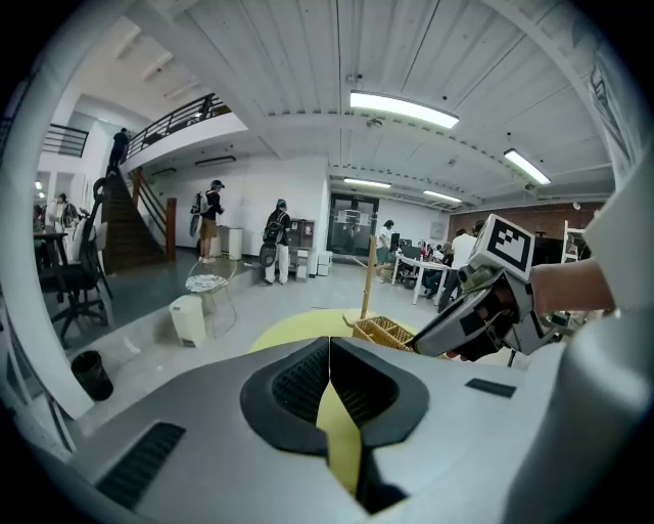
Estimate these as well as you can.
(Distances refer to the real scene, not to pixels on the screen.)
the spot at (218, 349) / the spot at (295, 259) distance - 236 cm
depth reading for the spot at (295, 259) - 328 cm
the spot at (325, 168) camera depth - 319 cm
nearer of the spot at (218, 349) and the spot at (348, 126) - The spot at (218, 349)
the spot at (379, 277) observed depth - 391 cm
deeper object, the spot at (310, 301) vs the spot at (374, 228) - The spot at (374, 228)
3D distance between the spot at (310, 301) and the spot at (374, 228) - 363 cm
